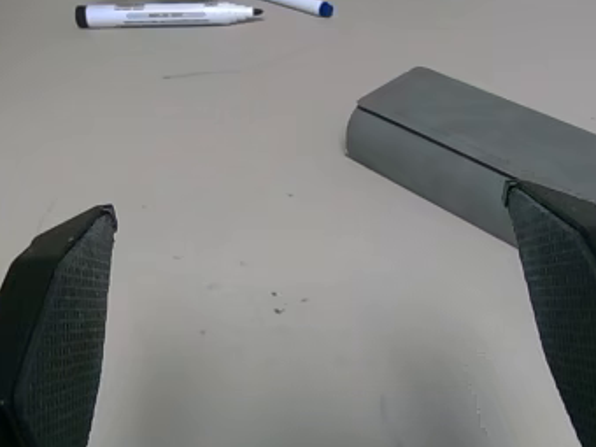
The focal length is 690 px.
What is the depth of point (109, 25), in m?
0.41
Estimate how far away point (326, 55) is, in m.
0.37
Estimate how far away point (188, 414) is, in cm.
20.2
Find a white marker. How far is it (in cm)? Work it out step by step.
Location: (95, 16)
Opposite edges: (76, 16), (261, 12)
Span in the image = sqrt((261 - 76)^2 + (16 - 12)^2) = 185 px
Actual span: about 10.9 cm
Distance = focal length * actual span / span in the image = 690 * 10.9 / 185 = 40.7 cm
